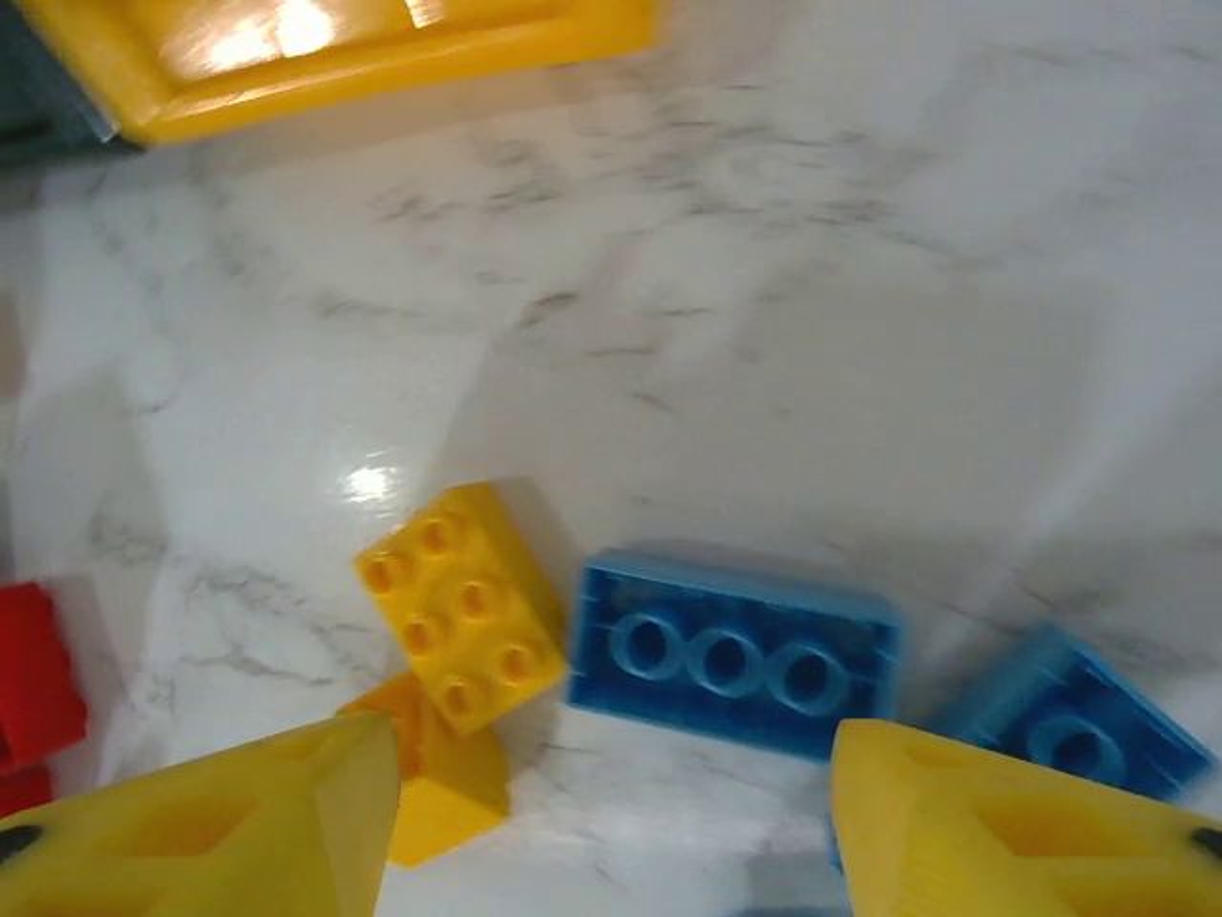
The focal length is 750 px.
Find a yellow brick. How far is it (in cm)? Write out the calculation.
Position in the image: (455, 774)
Edge pixels: (403, 674), (459, 843)
Size in pixels = sqrt((459 - 403)**2 + (843 - 674)**2) = 178 px
Physical size ~ 4.1 cm
Depth = focal length * physical size / size in pixels = 750 * 4.1 / 178 = 17.3 cm
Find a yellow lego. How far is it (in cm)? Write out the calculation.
Position in the image: (464, 597)
Edge pixels: (414, 514), (525, 700)
Size in pixels = sqrt((525 - 414)**2 + (700 - 514)**2) = 217 px
Physical size ~ 4.7 cm
Depth = focal length * physical size / size in pixels = 750 * 4.7 / 217 = 16.2 cm
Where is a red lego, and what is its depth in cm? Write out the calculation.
Position in the image: (44, 715)
Edge pixels: (43, 591), (43, 757)
Size in pixels = 757 - 591 = 166 px
Physical size ~ 4.6 cm
Depth = focal length * physical size / size in pixels = 750 * 4.6 / 166 = 20.8 cm
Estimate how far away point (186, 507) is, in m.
0.205
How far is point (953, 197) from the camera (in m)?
0.156
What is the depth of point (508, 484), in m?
0.182
